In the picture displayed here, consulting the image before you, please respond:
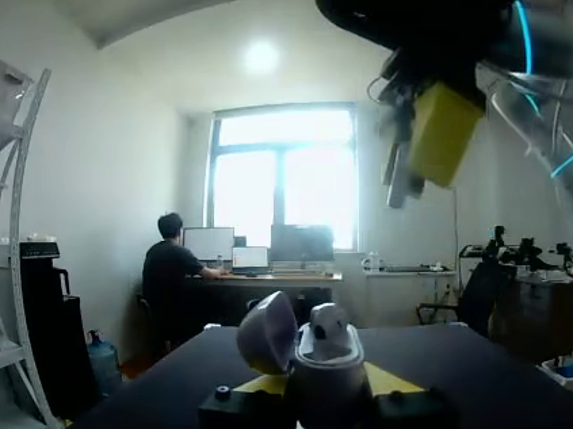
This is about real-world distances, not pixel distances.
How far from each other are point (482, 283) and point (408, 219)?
1.51m

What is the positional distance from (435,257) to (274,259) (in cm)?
161.6

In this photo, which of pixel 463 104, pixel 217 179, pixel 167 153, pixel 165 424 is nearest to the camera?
pixel 463 104

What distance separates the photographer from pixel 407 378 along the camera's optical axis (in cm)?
35.5

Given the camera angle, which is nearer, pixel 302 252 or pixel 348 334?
pixel 348 334

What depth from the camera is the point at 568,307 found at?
95.1 centimetres

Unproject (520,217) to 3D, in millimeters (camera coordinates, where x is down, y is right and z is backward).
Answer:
(-70, 2315, -2153)

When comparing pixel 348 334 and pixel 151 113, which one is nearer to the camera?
pixel 348 334

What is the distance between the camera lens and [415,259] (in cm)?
262.0

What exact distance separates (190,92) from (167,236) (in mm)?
1642

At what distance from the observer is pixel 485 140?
7.922ft

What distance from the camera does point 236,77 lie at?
2.58m

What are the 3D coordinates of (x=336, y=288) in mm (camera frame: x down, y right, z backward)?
(589, 394, -2180)

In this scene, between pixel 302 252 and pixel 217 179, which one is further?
pixel 217 179

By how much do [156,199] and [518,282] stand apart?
3167 mm

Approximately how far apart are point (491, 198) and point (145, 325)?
142.98 inches

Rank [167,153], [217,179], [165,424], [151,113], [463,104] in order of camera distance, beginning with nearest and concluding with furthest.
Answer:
[463,104], [165,424], [151,113], [167,153], [217,179]

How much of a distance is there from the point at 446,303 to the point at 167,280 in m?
2.18

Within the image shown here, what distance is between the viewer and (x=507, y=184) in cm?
224.7

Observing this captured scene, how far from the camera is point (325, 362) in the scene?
87mm

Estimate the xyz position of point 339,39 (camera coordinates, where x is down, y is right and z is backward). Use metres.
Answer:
(-1.467, 0.371, -2.018)

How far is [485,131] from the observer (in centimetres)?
240.9

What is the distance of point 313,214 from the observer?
2936mm
